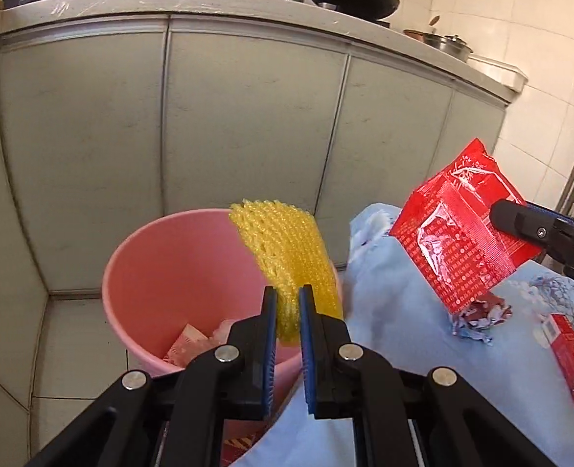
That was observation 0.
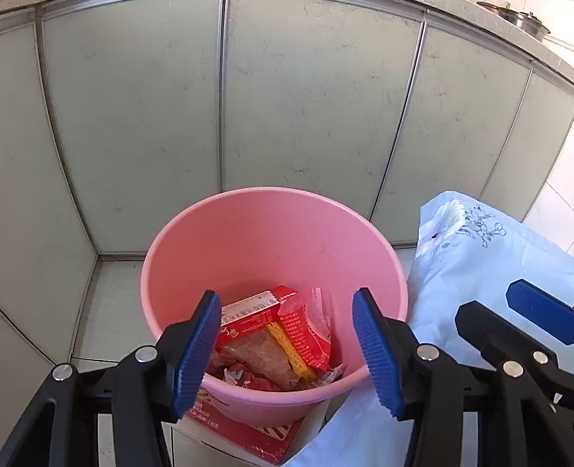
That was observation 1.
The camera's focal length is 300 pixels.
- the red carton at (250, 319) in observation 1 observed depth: 34.2 cm
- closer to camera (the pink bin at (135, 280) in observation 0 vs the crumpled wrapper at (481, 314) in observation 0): the crumpled wrapper
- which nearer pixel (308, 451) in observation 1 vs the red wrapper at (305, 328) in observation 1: pixel (308, 451) in observation 1
